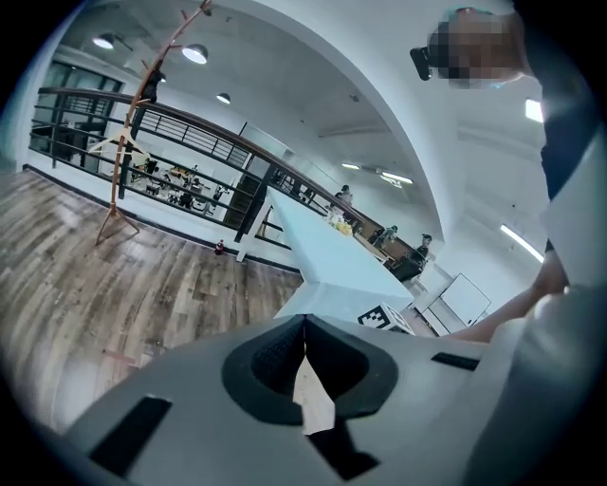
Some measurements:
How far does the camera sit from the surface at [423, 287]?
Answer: approximately 3.33 m
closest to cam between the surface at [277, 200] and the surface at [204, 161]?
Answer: the surface at [277, 200]
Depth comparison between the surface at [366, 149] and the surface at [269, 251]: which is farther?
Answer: the surface at [366, 149]
